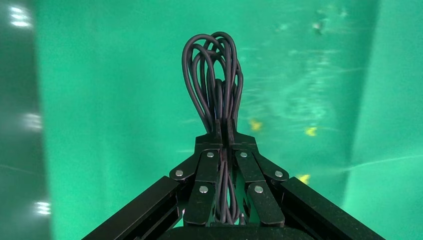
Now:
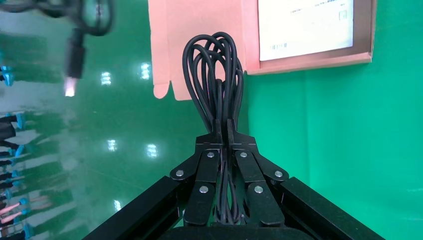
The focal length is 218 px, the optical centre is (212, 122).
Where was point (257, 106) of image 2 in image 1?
[41, 20]
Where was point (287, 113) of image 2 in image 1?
[75, 31]
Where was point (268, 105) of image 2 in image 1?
[53, 19]
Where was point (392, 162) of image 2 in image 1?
[173, 94]
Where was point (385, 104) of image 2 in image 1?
[168, 25]
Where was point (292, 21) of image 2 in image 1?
out of view
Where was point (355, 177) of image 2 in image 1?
[142, 112]
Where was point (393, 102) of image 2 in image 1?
[175, 23]
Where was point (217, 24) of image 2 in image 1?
out of view
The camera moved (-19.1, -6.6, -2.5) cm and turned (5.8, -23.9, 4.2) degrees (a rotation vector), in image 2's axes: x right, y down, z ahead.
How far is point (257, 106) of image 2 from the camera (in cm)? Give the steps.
In image 1: (41, 20)
Lens distortion: small
Without the rotation = (41, 20) rotated by (-5.8, 23.9, -4.2) degrees = (155, 69)
Disparity in x = 155 - 257 = -102 px
Pixels from centre = 155 - 212 = -57 px
Depth = (focal length * move right - pixels from centre * move ahead) / disparity = (218 * (-19.1) - (-57) * (-2.5)) / (-102) = (-4163.8 - 142.5) / (-102) = -4306.3 / (-102) = 42.2 cm
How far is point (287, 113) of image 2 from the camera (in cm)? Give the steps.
In image 1: (75, 31)
Lens distortion: small
Without the rotation = (75, 31) rotated by (-5.8, 23.9, -4.2) degrees = (178, 73)
Disparity in x = 178 - 287 = -109 px
Pixels from centre = 178 - 212 = -34 px
Depth = (focal length * move right - pixels from centre * move ahead) / disparity = (218 * (-19.1) - (-34) * (-2.5)) / (-109) = (-4163.8 - 85) / (-109) = -4248.8 / (-109) = 39.0 cm
